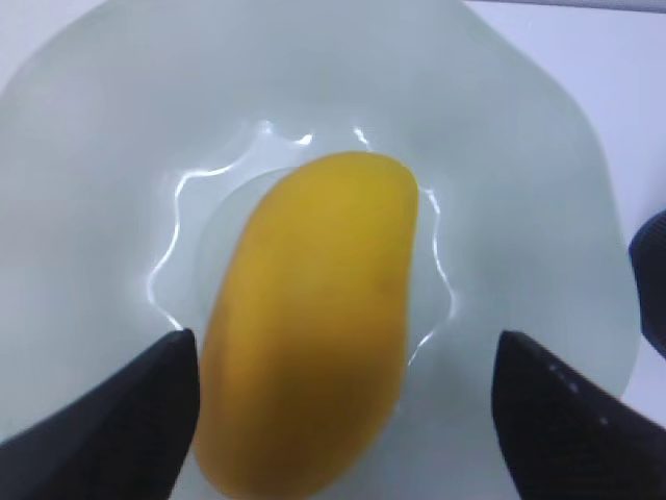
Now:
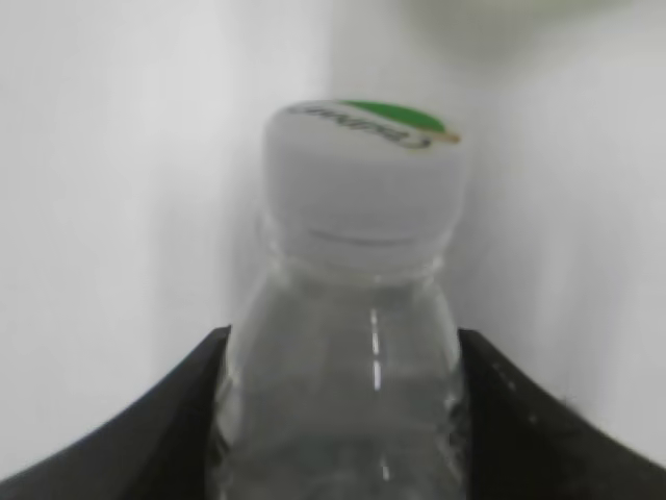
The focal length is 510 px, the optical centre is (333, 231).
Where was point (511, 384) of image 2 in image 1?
on the gripper
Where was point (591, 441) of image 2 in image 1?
on the gripper
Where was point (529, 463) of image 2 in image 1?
on the gripper
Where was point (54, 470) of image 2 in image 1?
on the gripper
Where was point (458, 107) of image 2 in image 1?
out of view
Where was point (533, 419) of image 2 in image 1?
on the gripper
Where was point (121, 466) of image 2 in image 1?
on the gripper
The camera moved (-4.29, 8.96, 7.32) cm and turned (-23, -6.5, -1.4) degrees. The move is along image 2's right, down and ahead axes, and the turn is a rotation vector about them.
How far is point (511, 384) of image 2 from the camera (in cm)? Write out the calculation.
Same point in image 1: it moves with the camera, so can't triangulate
Depth by eye ≈ 9.1 cm
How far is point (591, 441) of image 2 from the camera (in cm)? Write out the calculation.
Same point in image 1: it moves with the camera, so can't triangulate
Depth by eye ≈ 7.5 cm
